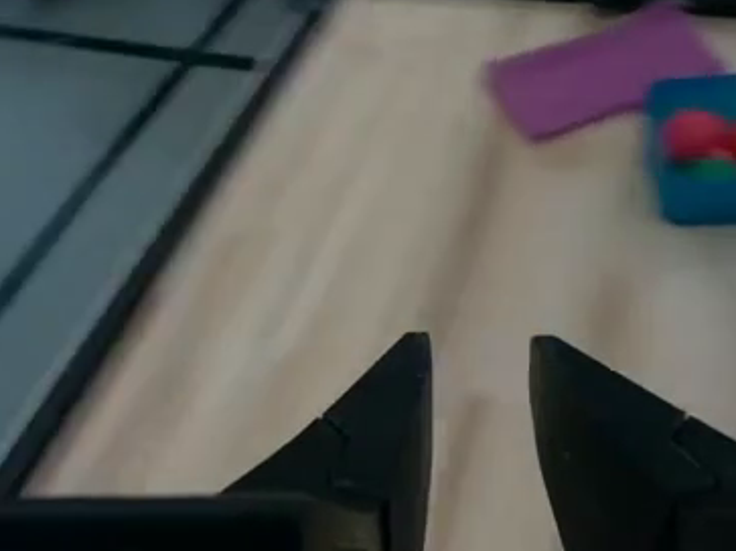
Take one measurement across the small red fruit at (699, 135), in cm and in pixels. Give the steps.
True span ≈ 5.3 cm
Opposite edges: (666, 135), (722, 135)
Span in pixels = 722 − 666 = 56 px
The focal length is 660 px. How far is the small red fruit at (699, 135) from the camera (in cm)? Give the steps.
Depth = focal length × true span / span in pixels = 660 × 5.3 / 56 = 62.5 cm
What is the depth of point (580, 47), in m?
0.735
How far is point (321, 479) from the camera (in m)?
0.061
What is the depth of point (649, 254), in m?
0.574
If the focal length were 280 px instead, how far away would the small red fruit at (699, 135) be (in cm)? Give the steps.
Depth = focal length × true span / span in pixels = 280 × 5.3 / 56 = 26.5 cm
